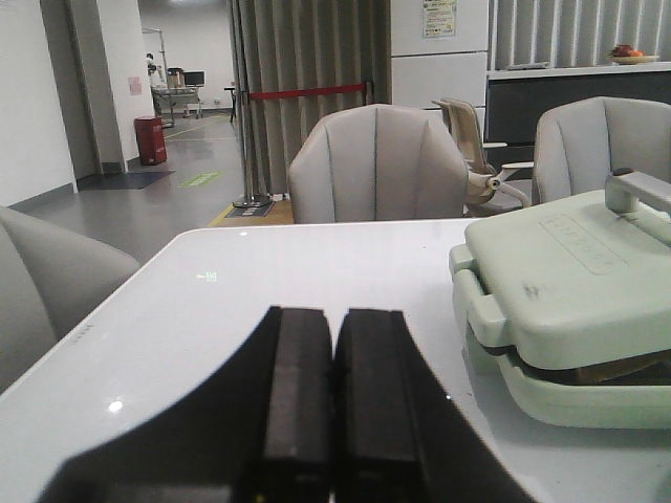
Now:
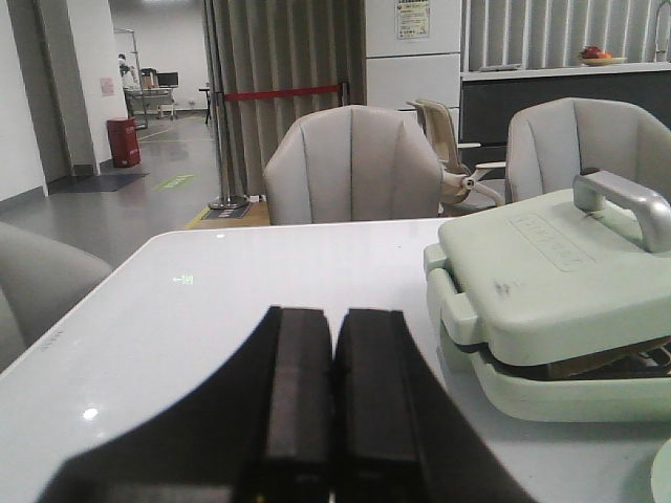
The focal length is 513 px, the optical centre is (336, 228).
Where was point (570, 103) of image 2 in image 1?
[601, 102]
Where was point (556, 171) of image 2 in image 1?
[586, 171]
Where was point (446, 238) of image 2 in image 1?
[472, 239]
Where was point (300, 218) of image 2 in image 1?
[323, 217]
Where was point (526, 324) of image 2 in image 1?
[556, 327]
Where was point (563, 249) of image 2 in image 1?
[595, 252]
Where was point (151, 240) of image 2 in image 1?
[176, 238]
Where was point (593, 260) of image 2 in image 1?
[627, 263]
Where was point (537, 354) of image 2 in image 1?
[567, 358]
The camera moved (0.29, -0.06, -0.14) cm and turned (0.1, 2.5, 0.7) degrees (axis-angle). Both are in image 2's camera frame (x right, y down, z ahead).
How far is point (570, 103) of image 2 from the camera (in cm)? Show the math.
Match in image 1: (601, 102)
Lens distortion: small
Corrected for the turn = (601, 102) rotated by (-0.1, -2.5, -0.7) degrees = (572, 103)
Shift in x = 572 - 570 = 2 px, too small to triangulate
Depth by eye ≈ 142.4 cm
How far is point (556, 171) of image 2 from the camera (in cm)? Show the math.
Match in image 1: (586, 171)
Lens distortion: small
Corrected for the turn = (586, 171) rotated by (-0.1, -2.5, -0.7) degrees = (558, 170)
Shift in x = 558 - 556 = 2 px, too small to triangulate
Depth by eye ≈ 137.1 cm
